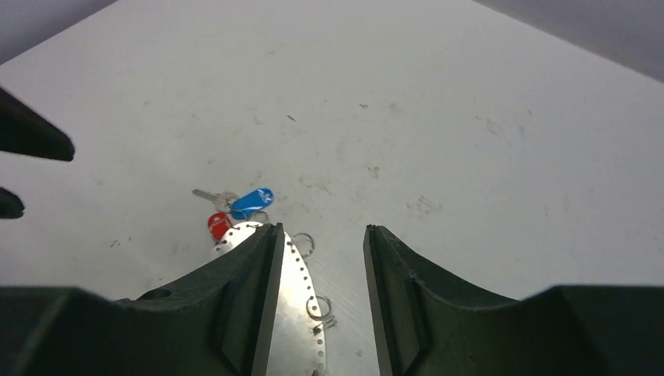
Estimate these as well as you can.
Q1. how far from the blue key at 252,201 are the gripper tips right now
(Unit: centimeters) Leave out the unit.
A1. 23.2

